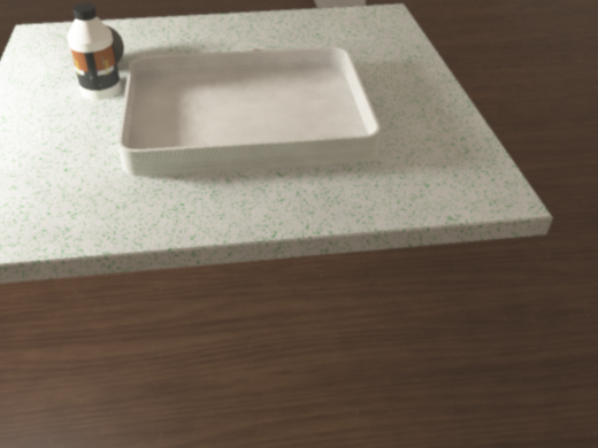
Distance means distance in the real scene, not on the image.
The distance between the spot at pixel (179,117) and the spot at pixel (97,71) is 0.140 m.
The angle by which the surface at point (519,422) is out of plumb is 90 degrees.
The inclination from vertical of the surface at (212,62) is 0 degrees.
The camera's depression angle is 42 degrees.
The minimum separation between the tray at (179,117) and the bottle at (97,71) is 0.018 m.
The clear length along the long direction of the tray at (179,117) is 0.323 m.
